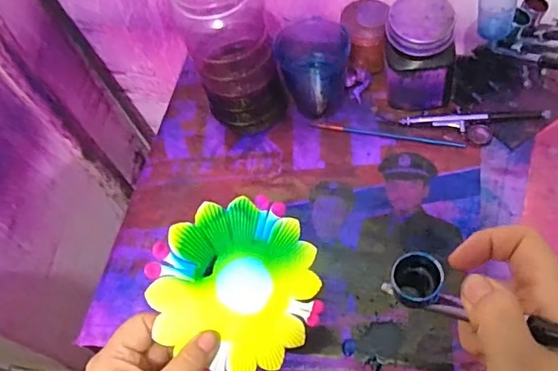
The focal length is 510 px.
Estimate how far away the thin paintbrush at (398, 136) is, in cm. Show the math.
Edges: (315, 125), (466, 146)
True span across the view ≈ 16.0 cm
Apparent span = √((466 - 315)² + (146 - 125)²) = 152 px
Depth = focal length · true span / apparent span = 510 · 16.0 / 152 = 53.7 cm
